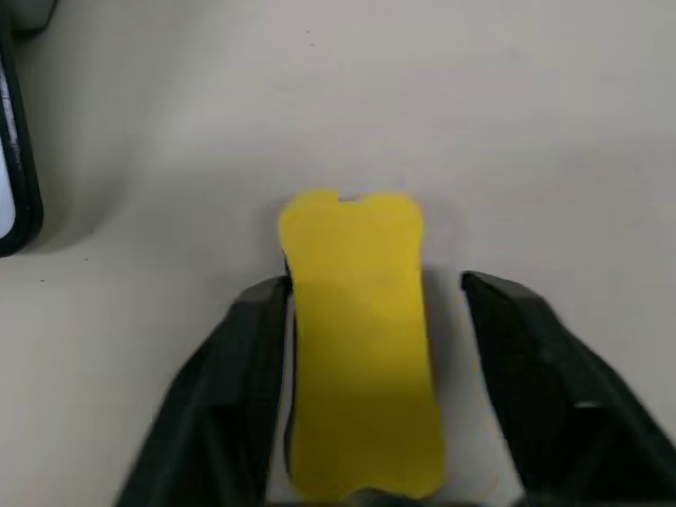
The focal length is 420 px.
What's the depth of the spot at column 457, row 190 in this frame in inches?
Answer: 5.2
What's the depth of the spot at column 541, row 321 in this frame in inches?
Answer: 2.9
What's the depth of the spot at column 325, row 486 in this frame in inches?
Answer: 3.1
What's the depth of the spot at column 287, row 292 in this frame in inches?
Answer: 4.1
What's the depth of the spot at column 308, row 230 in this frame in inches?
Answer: 4.1
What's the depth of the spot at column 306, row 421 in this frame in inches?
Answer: 3.3
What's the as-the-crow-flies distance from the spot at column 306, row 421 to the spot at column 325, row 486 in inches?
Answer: 0.5
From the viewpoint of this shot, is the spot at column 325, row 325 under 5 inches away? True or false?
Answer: True.
